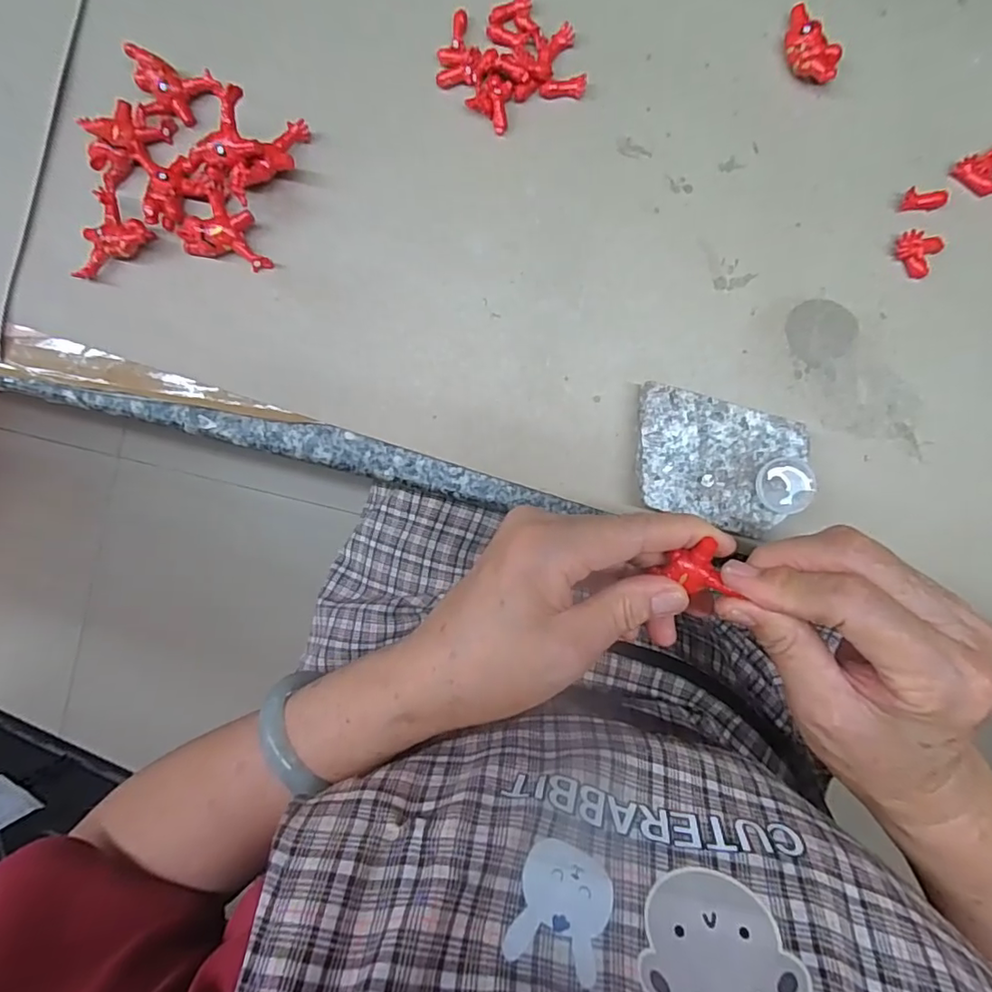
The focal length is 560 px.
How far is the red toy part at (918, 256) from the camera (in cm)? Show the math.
Endpoints: (893, 247), (944, 247)
True size ≈ 2.6 cm
Apparent size = 944 - 893 = 51 px
Depth = focal length × true size / apparent size = 560 × 2.6 / 51 = 28.5 cm
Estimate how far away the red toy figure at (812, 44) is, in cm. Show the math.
Endpoints: (803, 3), (803, 82)
True size ≈ 3.9 cm
Apparent size = 82 - 3 = 79 px
Depth = focal length × true size / apparent size = 560 × 3.9 / 79 = 27.6 cm
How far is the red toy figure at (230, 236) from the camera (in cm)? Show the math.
Endpoints: (187, 215), (273, 267)
True size ≈ 5.4 cm
Apparent size = √((273 - 187)² + (267 - 215)²) = 100 px
Depth = focal length × true size / apparent size = 560 × 5.4 / 100 = 30.2 cm
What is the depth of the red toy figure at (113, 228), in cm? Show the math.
Endpoints: (74, 277), (133, 218)
True size ≈ 4.5 cm
Apparent size = √((133 - 74)² + (277 - 218)²) = 83 px
Depth = focal length × true size / apparent size = 560 × 4.5 / 83 = 30.4 cm
